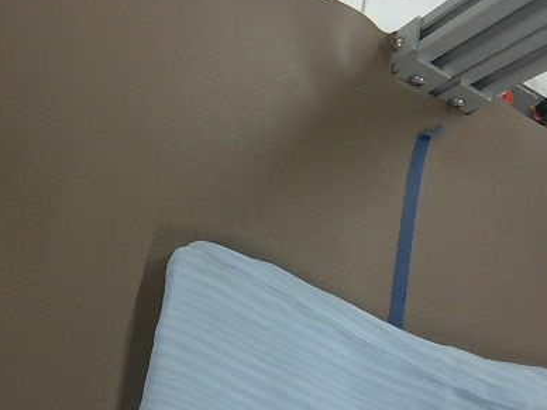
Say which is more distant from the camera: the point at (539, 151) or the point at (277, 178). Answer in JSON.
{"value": "point at (539, 151)"}
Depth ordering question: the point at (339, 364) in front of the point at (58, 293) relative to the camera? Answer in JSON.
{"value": false}
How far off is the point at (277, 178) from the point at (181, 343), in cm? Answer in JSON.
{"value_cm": 10.2}
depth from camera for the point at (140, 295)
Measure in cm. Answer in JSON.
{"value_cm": 29.5}
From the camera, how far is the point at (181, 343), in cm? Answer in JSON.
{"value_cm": 29.8}
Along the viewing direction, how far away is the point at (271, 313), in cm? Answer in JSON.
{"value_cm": 32.6}
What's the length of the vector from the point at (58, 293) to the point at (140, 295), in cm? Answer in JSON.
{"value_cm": 3.7}
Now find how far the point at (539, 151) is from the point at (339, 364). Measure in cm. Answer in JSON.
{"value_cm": 23.0}
